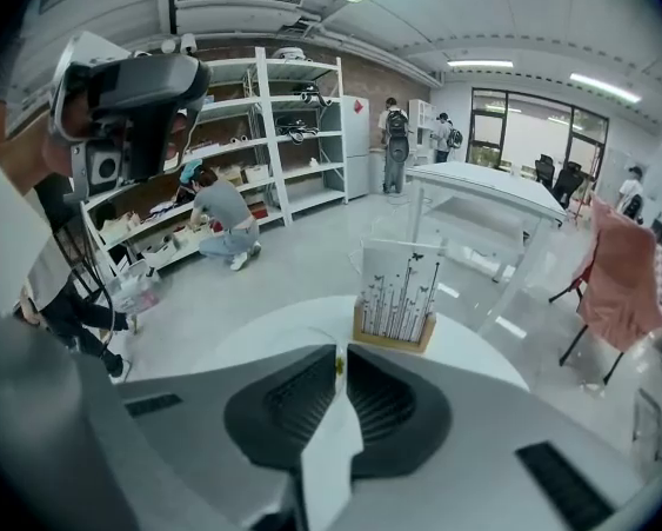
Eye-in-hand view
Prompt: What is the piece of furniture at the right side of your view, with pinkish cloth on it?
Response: A chair

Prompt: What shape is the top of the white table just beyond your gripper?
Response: It looks round.

Prompt: What's the depth to pixel (354, 293)? Measure in meters.
Response: Approx. 1.16 m

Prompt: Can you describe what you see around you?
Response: I'm looking out over a bright indoor workspace with a glossy pale floor, tables, chairs and tall white shelving. My dark gripper jaws are in front of a round white table with a decorated panel in a wooden base. Several people are in the room, including one crouching by the shelves on the left and others farther back.

